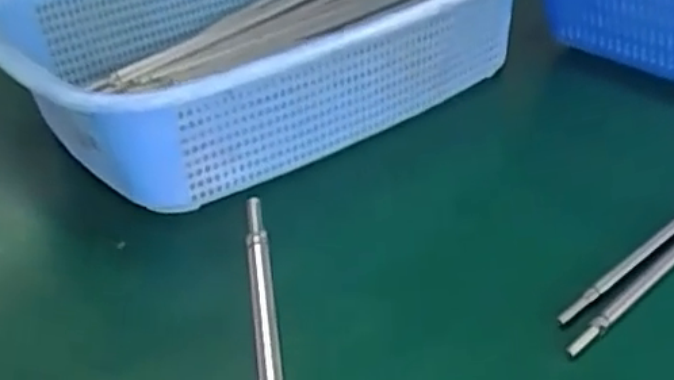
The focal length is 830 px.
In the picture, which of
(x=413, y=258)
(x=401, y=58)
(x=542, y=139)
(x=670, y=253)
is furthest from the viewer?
(x=542, y=139)

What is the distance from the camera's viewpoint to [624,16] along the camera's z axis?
0.562 metres

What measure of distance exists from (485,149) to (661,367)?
0.223 m

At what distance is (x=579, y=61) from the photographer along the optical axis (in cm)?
61.8

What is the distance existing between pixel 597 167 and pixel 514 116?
84 millimetres

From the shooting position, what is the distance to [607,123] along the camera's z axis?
559 millimetres

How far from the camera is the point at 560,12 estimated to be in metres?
0.589

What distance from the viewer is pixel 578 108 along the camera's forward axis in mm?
582

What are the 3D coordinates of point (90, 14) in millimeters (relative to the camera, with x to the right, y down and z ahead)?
(-166, -120, 586)

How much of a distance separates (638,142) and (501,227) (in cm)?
12.1

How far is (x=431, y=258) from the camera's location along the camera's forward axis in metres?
0.458

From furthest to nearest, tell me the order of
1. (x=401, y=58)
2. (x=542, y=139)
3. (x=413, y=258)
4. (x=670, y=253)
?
(x=542, y=139) > (x=401, y=58) > (x=413, y=258) > (x=670, y=253)

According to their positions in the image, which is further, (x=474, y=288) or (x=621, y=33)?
(x=621, y=33)

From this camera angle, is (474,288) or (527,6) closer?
(474,288)

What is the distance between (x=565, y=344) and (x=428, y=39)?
0.731ft

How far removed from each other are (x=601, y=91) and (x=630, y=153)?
85mm

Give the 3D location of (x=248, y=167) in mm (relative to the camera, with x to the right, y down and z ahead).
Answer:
(-49, -13, 482)

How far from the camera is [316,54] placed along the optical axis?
0.459m

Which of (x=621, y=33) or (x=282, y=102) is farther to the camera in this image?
(x=621, y=33)

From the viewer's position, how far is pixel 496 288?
423 mm

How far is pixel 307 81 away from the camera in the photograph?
470mm

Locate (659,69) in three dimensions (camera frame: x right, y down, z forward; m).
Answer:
(0.227, -0.085, 0.563)

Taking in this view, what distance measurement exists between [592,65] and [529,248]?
0.214m
